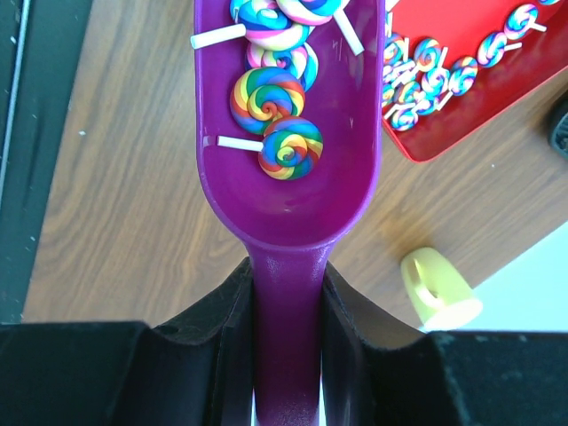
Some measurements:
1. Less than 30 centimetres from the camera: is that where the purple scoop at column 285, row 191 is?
yes
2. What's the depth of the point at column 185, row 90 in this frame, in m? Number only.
0.272
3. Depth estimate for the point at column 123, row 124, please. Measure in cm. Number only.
27.9
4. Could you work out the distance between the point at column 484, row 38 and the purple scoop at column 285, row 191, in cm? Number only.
28.3
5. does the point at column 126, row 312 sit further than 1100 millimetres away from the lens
no
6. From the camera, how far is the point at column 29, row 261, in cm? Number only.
35.9
